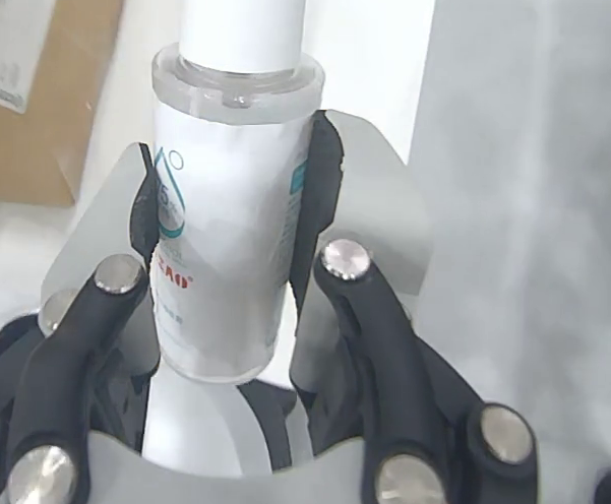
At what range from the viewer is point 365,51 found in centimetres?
29.1

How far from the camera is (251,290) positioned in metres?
0.125

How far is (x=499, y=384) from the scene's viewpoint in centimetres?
85.8

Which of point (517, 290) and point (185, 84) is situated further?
point (517, 290)

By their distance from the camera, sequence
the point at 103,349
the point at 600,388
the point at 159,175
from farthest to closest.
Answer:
the point at 600,388 → the point at 159,175 → the point at 103,349

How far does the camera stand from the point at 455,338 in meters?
0.869

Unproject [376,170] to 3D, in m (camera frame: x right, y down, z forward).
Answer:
(0.014, -0.017, 0.103)

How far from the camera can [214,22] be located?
3.47 inches

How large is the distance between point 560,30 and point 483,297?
0.474m

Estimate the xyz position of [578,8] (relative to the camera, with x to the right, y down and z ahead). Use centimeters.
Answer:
(47.2, -41.2, 82.3)

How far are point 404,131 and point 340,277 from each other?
0.730 feet

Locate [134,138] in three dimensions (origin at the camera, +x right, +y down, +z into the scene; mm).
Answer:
(-122, -77, 324)

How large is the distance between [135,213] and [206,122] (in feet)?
0.083

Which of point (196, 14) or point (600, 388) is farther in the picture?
point (600, 388)

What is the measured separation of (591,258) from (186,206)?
0.864 metres

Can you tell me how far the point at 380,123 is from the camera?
291mm

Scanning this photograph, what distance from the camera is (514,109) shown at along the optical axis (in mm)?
846

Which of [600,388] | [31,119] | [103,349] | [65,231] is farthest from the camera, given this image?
[600,388]

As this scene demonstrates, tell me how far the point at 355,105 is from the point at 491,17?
0.709m

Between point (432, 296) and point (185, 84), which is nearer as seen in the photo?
point (185, 84)

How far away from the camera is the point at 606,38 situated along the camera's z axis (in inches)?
32.16

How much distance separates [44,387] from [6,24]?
24.9 centimetres

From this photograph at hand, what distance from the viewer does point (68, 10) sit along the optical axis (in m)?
0.272
